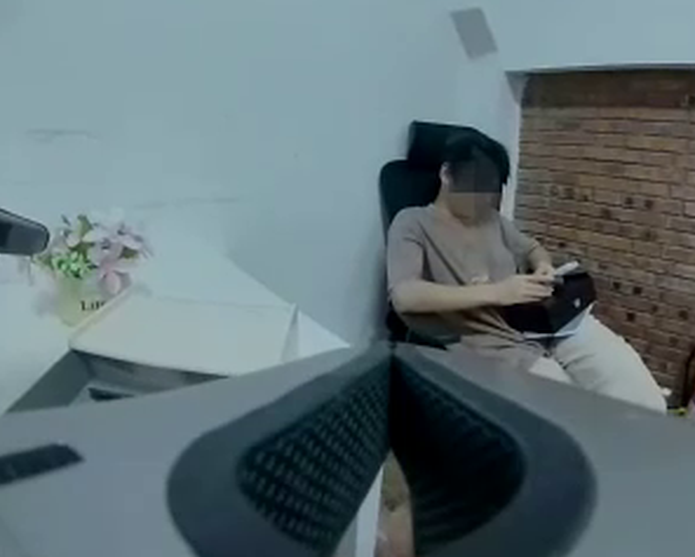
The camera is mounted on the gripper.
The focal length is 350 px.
(1) Is pixel (433,17) out past 2000mm from the camera?
a) Yes b) No
Solution: b)
(2) Is pixel (574,97) out past 1800mm from the camera?
a) Yes b) No
Solution: b)
(3) Is pixel (139,219) out past 2000mm from the camera?
a) Yes b) No
Solution: b)
(4) Is pixel (623,330) out past 3000mm from the camera?
a) Yes b) No
Solution: b)
